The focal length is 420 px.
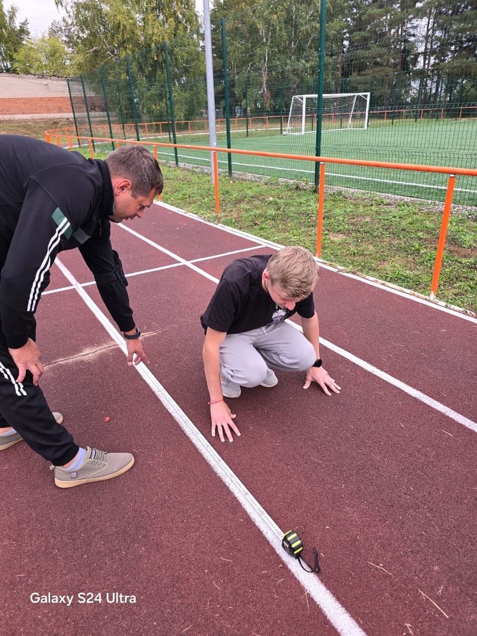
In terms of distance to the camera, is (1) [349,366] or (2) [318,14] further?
(2) [318,14]

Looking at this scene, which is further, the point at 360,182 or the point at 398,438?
the point at 360,182

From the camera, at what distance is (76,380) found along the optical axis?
3.34 metres

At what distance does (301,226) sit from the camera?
7039 mm

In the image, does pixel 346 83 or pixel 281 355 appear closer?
pixel 281 355

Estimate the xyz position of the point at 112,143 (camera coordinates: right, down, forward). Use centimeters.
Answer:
(-609, -841, 2034)

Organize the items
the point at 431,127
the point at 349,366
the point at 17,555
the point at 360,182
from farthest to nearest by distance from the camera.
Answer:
the point at 431,127
the point at 360,182
the point at 349,366
the point at 17,555

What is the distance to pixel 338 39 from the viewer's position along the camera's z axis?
8.55 metres

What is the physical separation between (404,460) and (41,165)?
235 centimetres

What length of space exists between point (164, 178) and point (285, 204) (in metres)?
5.44

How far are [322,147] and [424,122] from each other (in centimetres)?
323

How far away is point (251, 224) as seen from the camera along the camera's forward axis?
750 centimetres

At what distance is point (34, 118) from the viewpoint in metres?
37.3

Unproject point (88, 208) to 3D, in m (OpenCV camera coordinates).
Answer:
(-0.60, -0.44, 1.69)

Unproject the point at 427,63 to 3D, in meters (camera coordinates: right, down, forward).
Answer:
(4.16, -5.60, 9.29)

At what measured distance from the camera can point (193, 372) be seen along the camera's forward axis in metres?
3.38

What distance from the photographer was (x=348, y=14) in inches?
342

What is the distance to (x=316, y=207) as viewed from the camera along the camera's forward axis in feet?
25.6

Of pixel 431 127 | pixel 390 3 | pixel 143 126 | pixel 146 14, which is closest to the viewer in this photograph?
pixel 390 3

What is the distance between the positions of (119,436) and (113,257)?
1.15 meters

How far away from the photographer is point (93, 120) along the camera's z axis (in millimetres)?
21516

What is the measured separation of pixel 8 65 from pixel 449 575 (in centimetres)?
6698

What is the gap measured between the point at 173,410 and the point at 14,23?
66.1 metres
